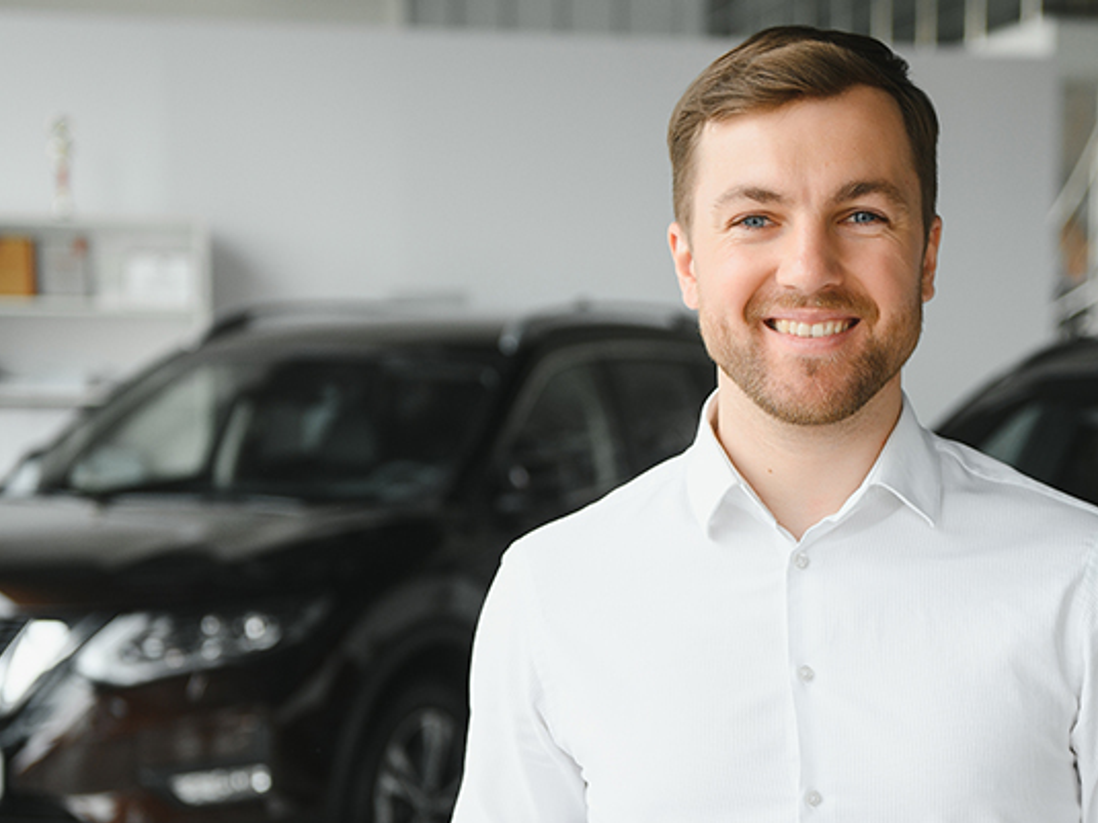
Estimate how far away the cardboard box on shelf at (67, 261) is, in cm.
870.3
